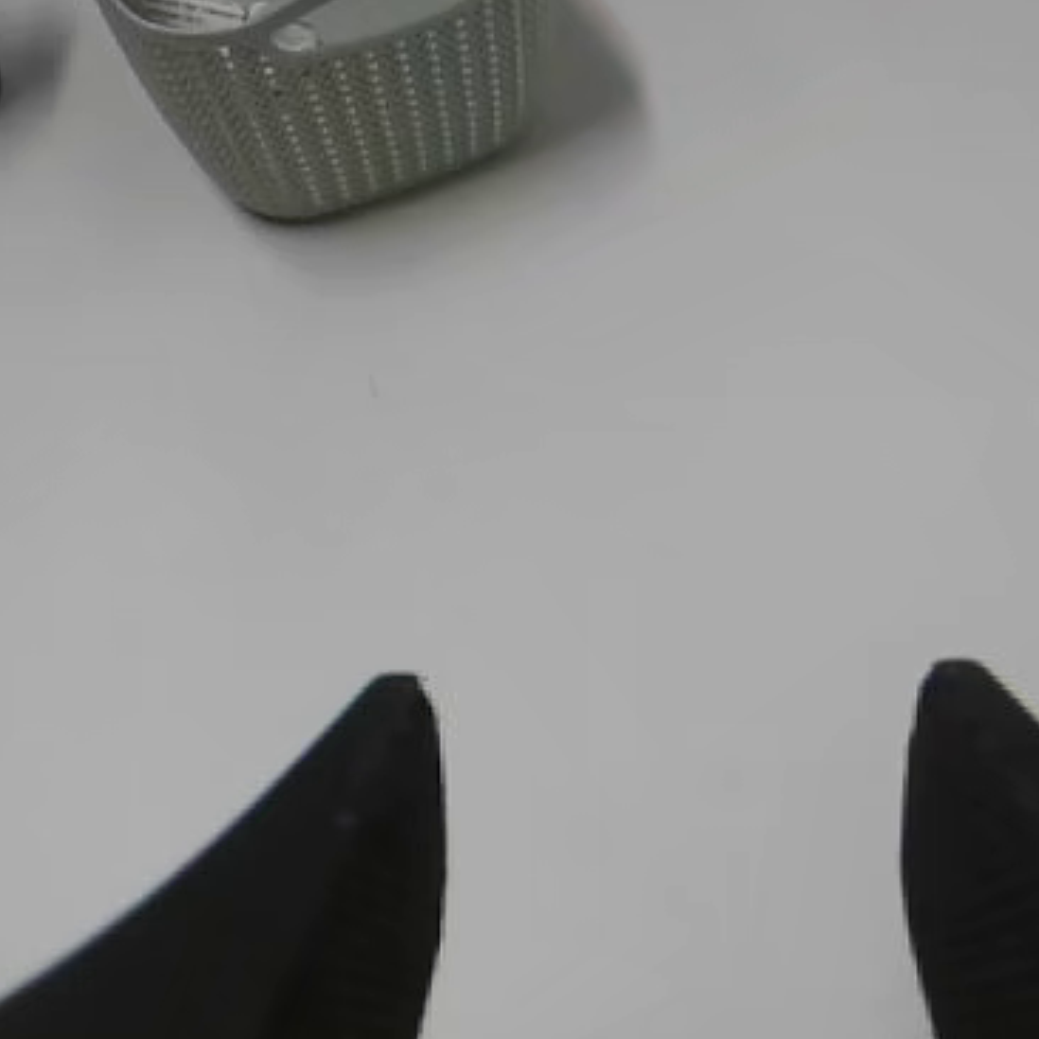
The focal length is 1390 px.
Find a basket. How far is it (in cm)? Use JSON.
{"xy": [438, 21], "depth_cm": 44.9}
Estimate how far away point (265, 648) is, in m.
0.393
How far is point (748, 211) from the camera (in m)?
0.492
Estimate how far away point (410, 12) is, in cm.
48.4
